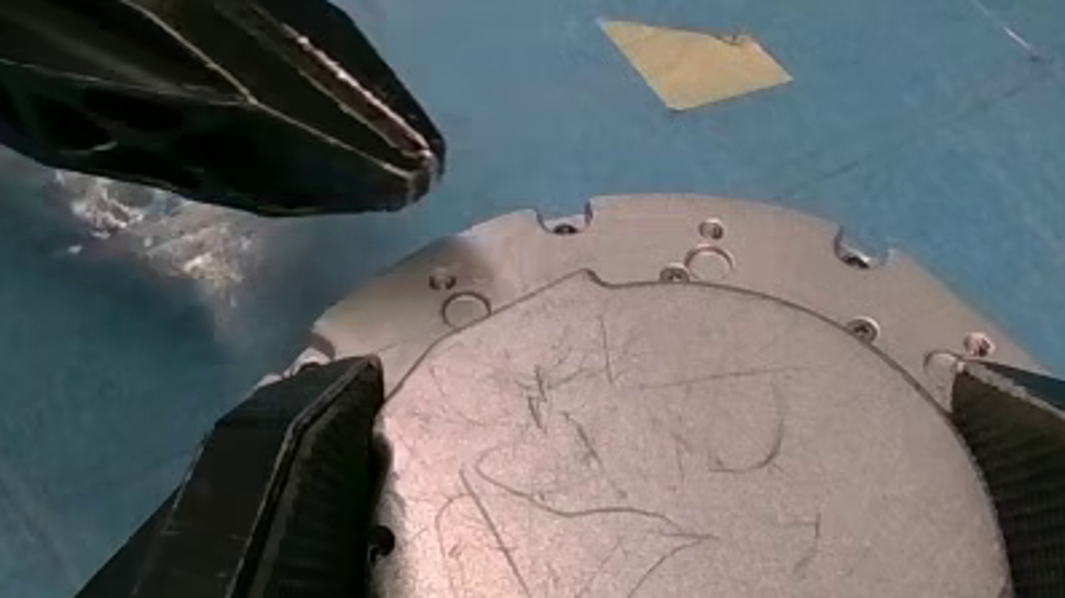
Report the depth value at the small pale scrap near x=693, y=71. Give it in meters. 0.19
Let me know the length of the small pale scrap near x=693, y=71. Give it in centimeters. 3
